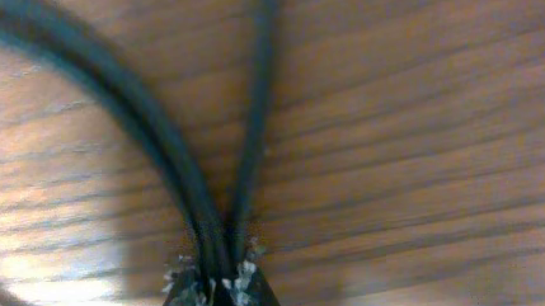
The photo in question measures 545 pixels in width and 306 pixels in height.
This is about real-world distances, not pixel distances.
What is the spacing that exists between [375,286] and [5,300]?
0.294 ft

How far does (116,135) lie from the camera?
0.089 m

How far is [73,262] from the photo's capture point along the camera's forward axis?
93 mm

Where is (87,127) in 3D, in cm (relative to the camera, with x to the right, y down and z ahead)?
(-4.2, -0.6, 8.9)

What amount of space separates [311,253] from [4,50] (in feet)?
0.272

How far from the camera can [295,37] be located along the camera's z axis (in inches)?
3.46

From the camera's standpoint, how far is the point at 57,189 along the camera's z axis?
0.090 metres

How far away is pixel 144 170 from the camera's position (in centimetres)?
9.1

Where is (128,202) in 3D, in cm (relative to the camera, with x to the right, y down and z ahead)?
(-3.3, 1.1, 9.2)

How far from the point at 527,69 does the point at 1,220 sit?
0.397 feet

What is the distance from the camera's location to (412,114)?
0.091 meters

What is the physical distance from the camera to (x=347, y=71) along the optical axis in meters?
0.090

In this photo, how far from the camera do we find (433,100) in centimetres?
9.1

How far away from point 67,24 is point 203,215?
0.051 metres

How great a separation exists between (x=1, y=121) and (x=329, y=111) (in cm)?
7.4

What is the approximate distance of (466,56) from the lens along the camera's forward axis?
9.0 cm

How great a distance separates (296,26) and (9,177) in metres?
0.074

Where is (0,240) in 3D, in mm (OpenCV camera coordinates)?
(-66, 21, 92)
